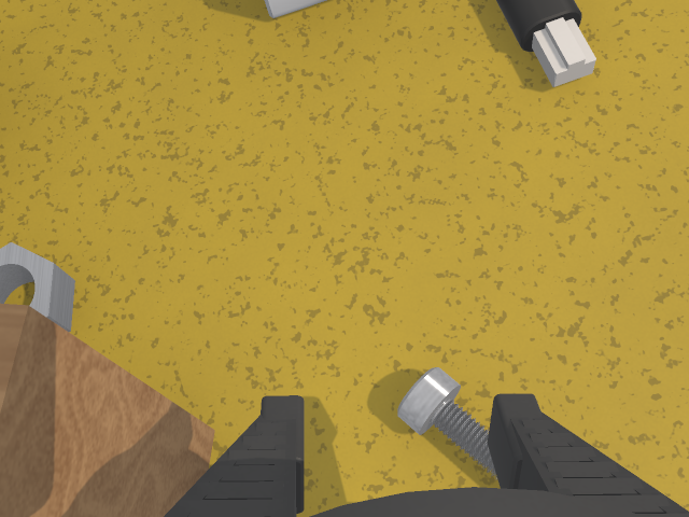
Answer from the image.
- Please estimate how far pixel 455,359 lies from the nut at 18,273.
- ~121 mm
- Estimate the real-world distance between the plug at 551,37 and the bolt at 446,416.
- ~108 mm
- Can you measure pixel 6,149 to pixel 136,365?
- ~85 mm
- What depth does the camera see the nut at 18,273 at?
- ~220 mm
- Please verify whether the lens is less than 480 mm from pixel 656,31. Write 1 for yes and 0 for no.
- 1
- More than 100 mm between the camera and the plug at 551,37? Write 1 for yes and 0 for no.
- 1
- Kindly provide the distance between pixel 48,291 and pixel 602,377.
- ~142 mm
